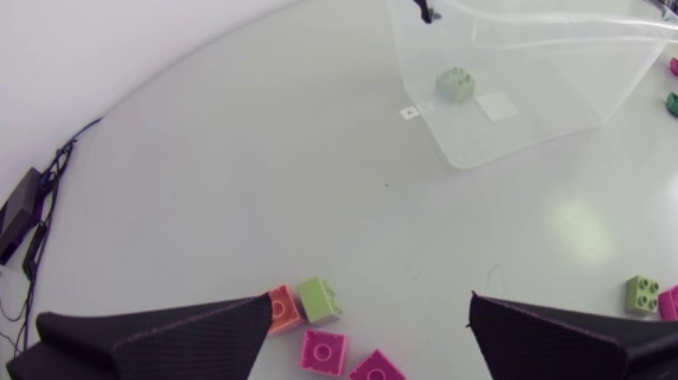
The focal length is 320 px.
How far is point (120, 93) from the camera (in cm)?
43.4
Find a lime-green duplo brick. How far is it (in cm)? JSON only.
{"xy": [316, 293], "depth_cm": 22.8}
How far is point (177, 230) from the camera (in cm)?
30.1
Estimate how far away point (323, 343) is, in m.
0.221
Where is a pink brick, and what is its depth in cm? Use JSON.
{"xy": [375, 377], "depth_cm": 20.8}
